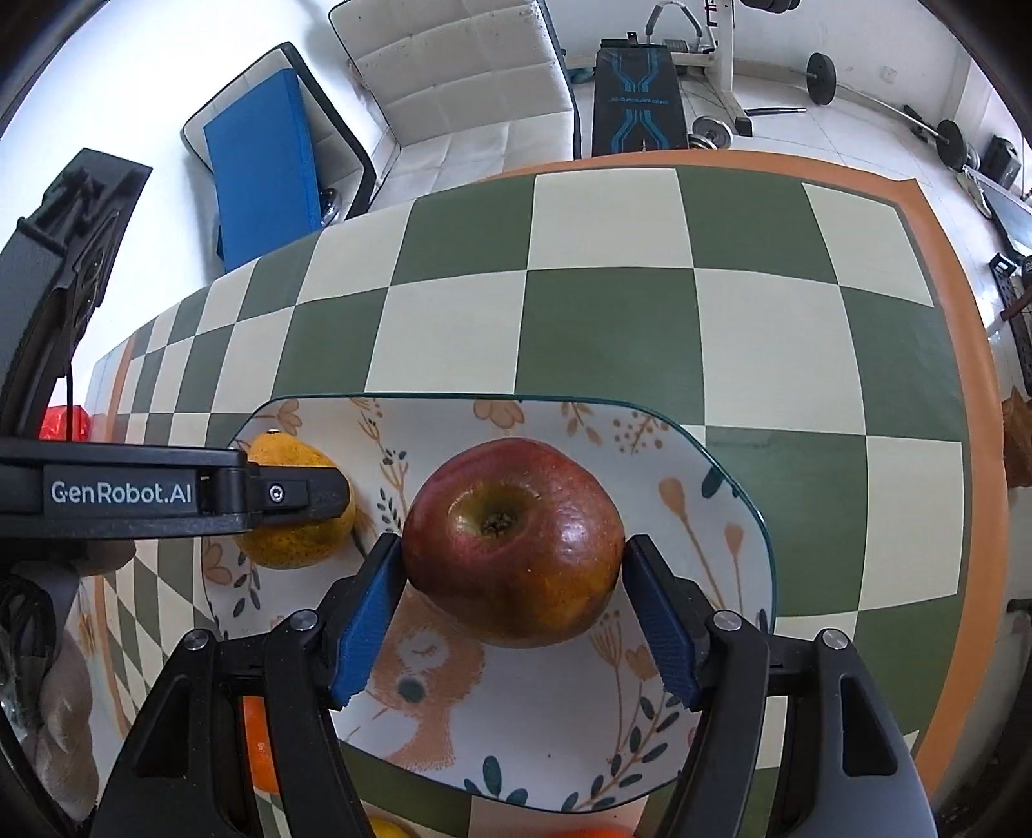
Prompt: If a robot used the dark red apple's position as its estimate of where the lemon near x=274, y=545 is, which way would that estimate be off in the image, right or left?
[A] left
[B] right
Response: B

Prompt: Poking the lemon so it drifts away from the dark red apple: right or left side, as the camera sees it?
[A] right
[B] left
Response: A

